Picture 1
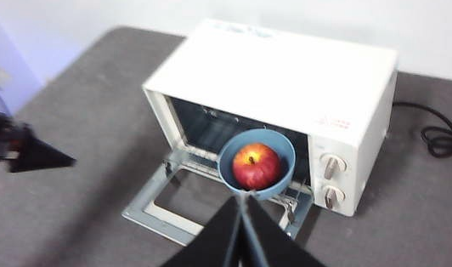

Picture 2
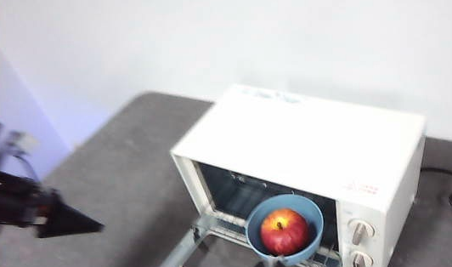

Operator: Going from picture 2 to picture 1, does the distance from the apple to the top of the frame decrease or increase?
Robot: decrease
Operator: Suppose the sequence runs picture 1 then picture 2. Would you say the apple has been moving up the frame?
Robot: no
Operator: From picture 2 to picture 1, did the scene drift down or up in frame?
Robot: up
